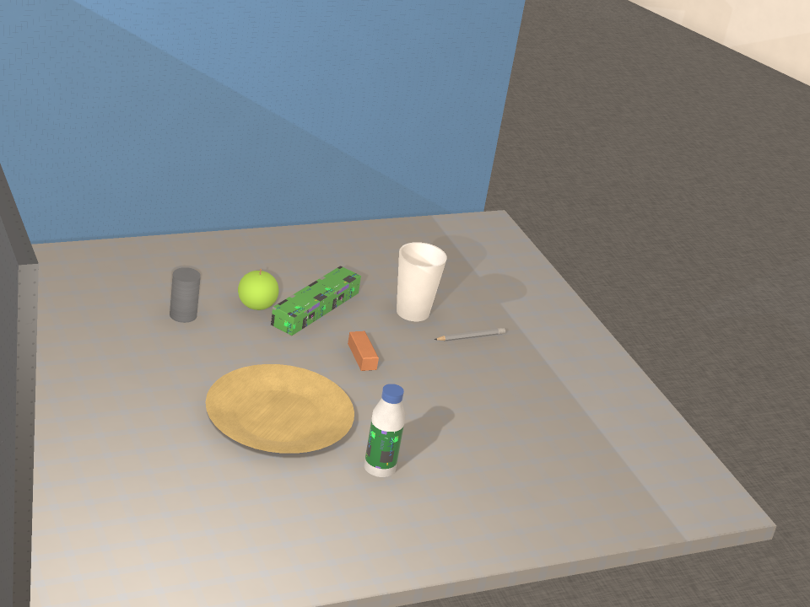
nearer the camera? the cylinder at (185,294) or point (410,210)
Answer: The cylinder at (185,294).
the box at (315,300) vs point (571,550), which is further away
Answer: The box at (315,300).
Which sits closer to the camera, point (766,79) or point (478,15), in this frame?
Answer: Point (478,15).
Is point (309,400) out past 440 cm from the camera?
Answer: No.
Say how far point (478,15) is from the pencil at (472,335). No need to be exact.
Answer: 63 cm.
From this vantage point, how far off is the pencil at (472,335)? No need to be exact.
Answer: 258 cm.
